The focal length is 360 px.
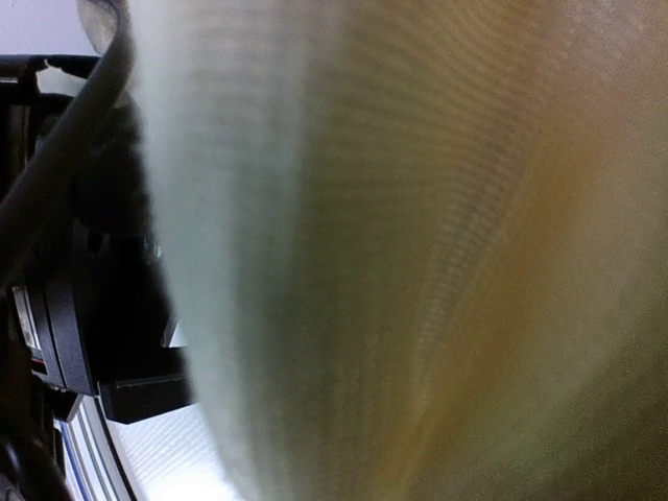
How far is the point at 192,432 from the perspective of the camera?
0.154 metres

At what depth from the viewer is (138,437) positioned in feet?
0.585

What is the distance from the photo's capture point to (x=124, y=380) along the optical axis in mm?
75

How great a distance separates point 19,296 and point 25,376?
0.094 feet

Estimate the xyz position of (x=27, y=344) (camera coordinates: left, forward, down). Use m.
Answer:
(0.071, 0.063, 0.022)

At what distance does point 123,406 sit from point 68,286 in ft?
0.127

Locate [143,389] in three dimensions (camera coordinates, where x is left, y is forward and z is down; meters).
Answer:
(0.047, 0.079, 0.035)

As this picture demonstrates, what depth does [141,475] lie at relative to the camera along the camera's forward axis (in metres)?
0.174

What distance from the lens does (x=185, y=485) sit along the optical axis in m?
0.151

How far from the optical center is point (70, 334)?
0.061 meters

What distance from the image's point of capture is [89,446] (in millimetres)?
193

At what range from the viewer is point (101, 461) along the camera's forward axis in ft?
0.605

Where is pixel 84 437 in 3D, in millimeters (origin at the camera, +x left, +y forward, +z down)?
(179, 198, 138)

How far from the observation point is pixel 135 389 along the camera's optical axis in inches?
3.08

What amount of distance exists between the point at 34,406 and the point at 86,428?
0.183 metres
